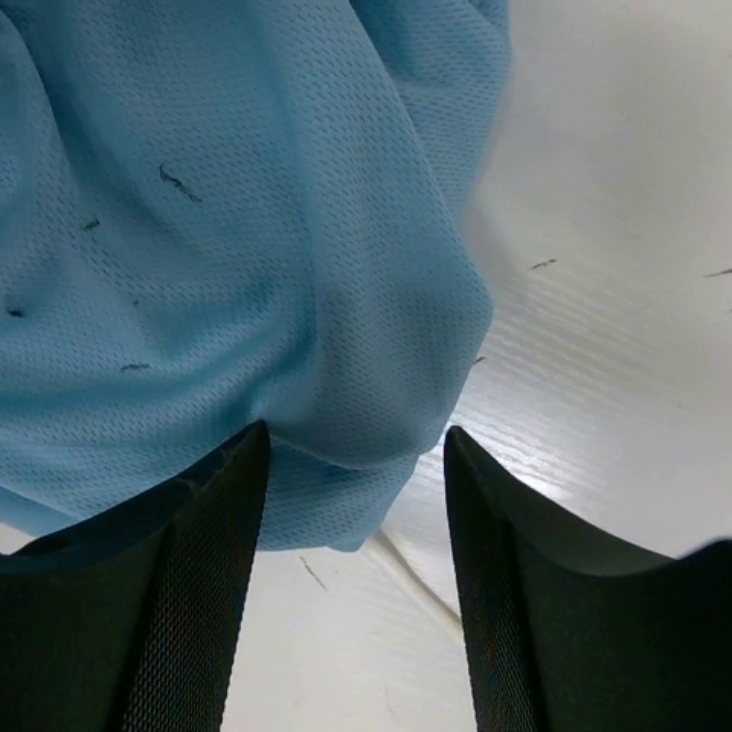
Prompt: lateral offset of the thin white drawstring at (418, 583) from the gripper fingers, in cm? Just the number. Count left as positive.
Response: -2.1

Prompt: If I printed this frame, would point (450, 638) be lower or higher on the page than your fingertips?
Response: lower

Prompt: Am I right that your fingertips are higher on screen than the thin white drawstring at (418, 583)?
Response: yes

